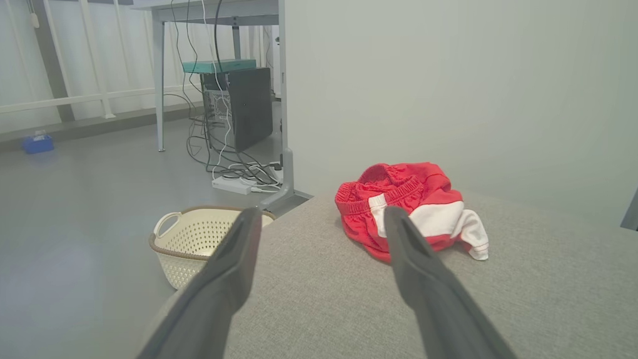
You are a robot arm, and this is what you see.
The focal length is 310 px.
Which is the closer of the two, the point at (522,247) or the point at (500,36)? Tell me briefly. Going with the point at (522,247).
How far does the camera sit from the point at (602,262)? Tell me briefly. Approximately 31.2 centimetres.
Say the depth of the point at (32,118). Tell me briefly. Around 189.3 centimetres.
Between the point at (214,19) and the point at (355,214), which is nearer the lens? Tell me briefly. Looks like the point at (355,214).
